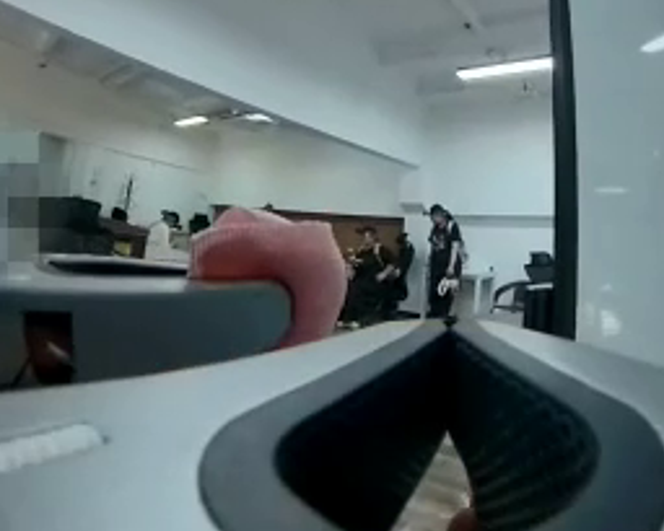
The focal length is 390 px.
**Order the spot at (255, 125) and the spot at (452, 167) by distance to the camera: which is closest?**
spot at (452, 167)

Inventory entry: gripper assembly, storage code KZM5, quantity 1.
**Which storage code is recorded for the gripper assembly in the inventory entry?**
The recorded storage code is KZM5.

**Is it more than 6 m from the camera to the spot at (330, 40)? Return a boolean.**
False

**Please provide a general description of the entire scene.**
The photo shows a bright indoor room with white walls and ceiling lights, seen past a grey and black gripper in the foreground. A soft-looking pink item is draped over a grey edge near the centre. Several people, some in dark clothing, are visible in the background.

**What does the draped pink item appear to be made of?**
Possibly fabric.

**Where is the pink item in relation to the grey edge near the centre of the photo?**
The pink item is hanging over the end of the grey edge.

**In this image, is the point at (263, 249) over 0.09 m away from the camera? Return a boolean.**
True

